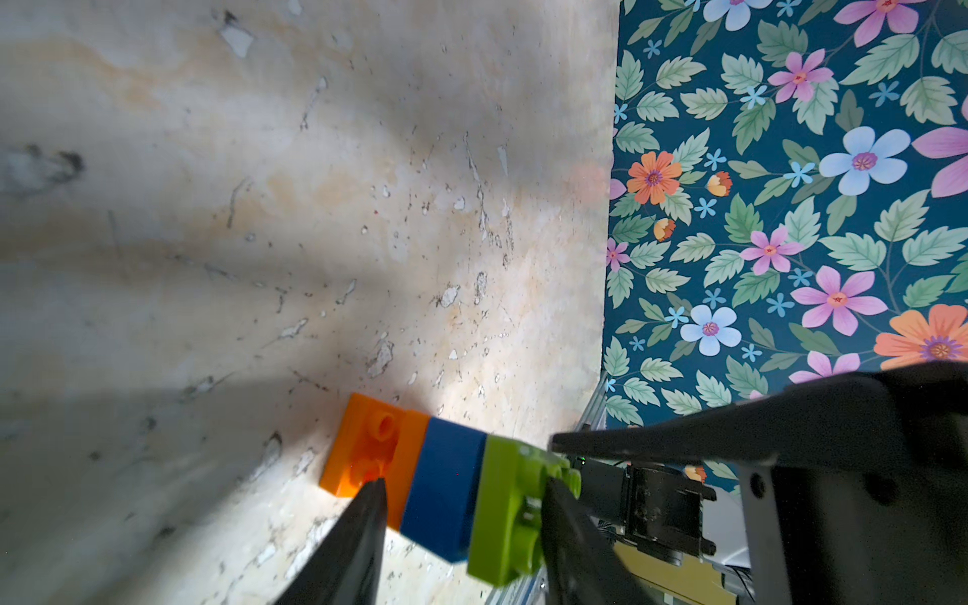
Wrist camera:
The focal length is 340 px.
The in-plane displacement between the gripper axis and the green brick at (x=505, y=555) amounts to 10 mm to the right and 4 mm down.
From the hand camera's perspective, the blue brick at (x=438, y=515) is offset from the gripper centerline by 3 mm down.
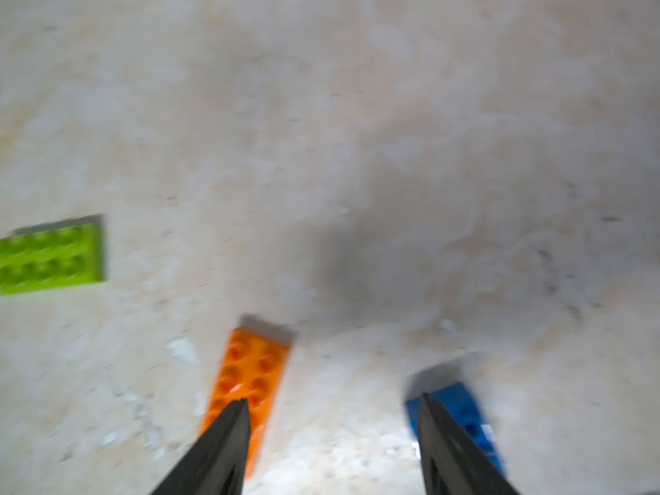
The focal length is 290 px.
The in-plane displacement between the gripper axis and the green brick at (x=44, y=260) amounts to 154 mm to the left and 13 mm up.
